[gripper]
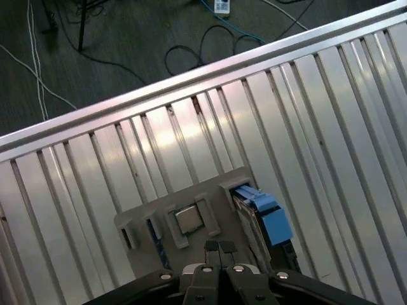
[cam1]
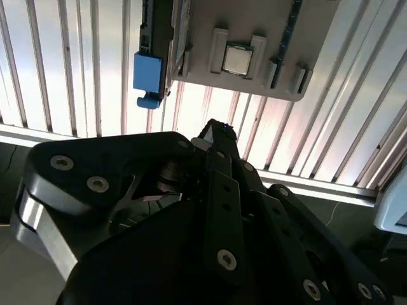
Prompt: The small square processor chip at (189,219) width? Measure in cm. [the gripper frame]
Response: Approximately 3.3cm

